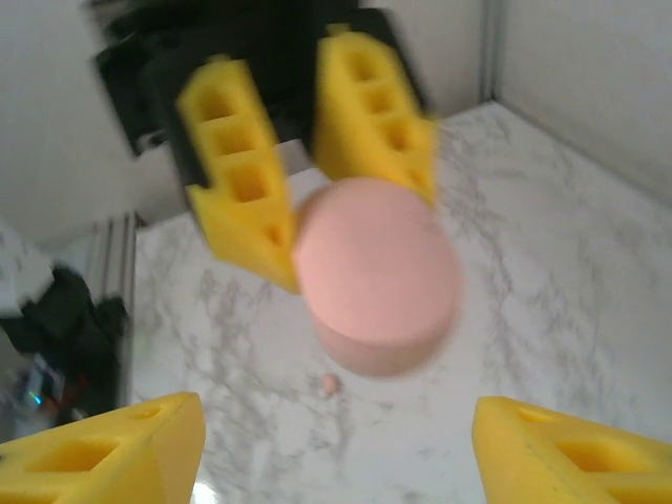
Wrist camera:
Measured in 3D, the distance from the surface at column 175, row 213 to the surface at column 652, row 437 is 30.3 inches.
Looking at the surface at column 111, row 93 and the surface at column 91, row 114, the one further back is the surface at column 91, row 114.
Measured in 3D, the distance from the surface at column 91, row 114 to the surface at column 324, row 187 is 26.1 inches.
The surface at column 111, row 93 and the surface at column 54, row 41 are 22.5 inches apart.
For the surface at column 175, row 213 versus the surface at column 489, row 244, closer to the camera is the surface at column 489, row 244.
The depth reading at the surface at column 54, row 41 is 22.0 inches.
